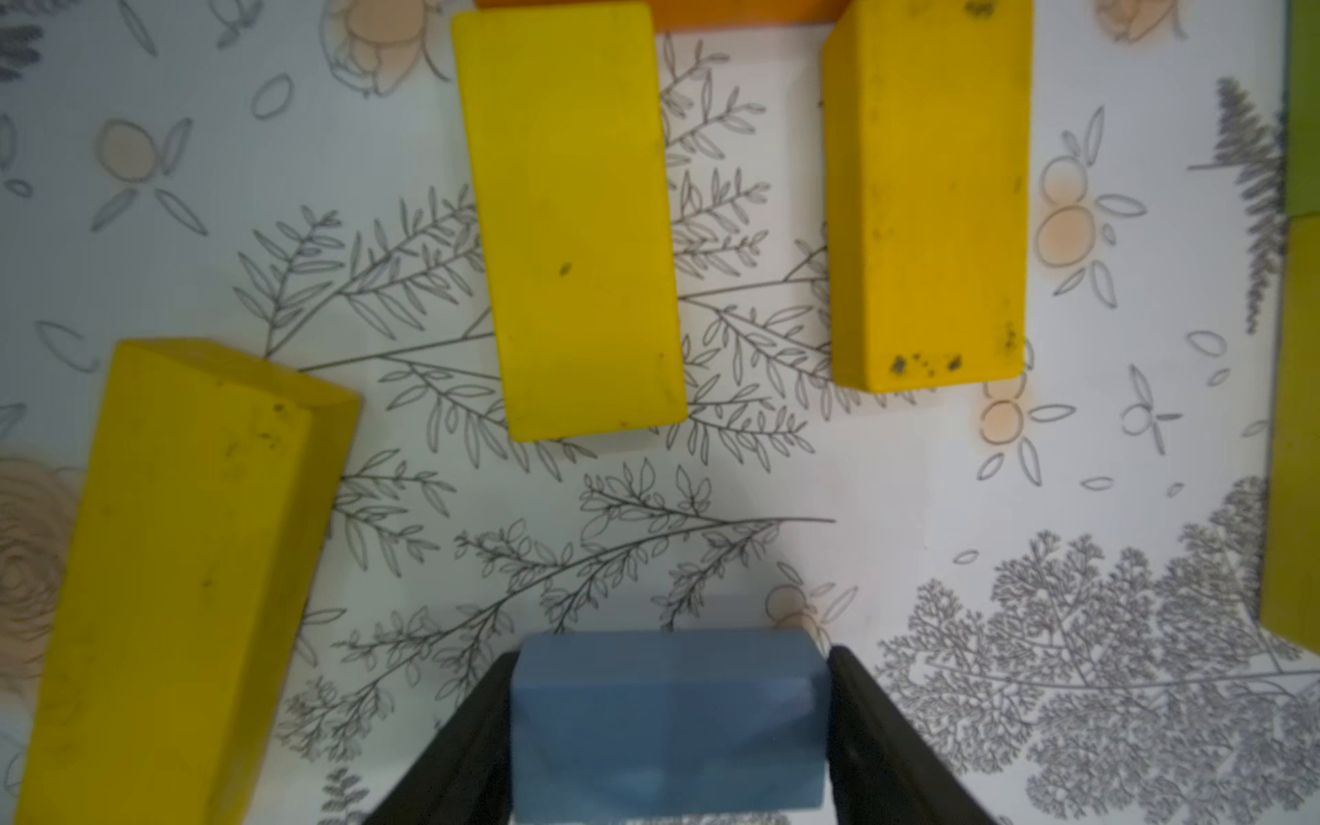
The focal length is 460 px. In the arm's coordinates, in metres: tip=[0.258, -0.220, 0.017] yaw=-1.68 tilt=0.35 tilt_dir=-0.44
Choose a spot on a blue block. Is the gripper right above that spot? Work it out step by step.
Blue block: pixel (668, 720)
Where the gripper would land: (667, 672)
Gap right in the picture ~ -0.001 m
Gap up in the picture ~ 0.000 m
Picture right, in the arm's axes = (cos(yaw), sin(yaw)) = (cos(-1.68), sin(-1.68)) = (-0.109, -0.994)
Picture up, in the arm's axes = (-sin(yaw), cos(yaw)) = (0.994, -0.109)
Move = gap right * picture right + gap up * picture up = -0.001 * (-0.109, -0.994) + 0.000 * (0.994, -0.109) = (0.000, 0.001) m
New position = tip + move = (0.258, -0.220) + (0.000, 0.001) = (0.258, -0.219) m
Length of the move = sqrt(0.000**2 + 0.001**2) = 0.001 m
Lined up (within 0.02 m)? 0.001 < 0.02, so yes
